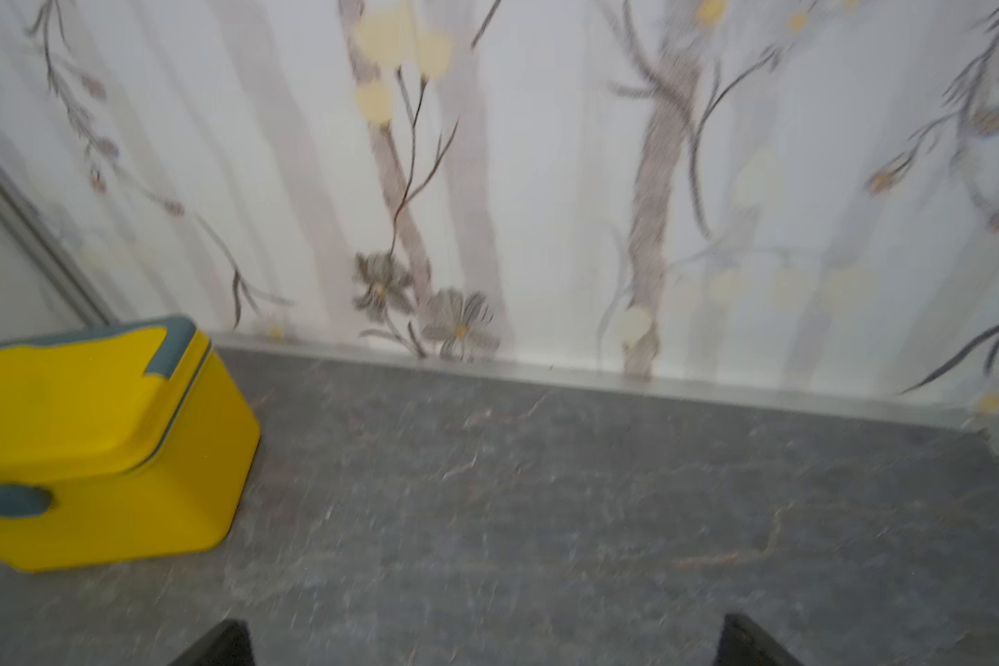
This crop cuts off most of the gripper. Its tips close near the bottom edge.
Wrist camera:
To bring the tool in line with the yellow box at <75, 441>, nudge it left.
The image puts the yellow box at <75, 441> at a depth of 353 millimeters.
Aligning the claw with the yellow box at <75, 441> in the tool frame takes 301 millimeters to the left and 106 millimeters down.
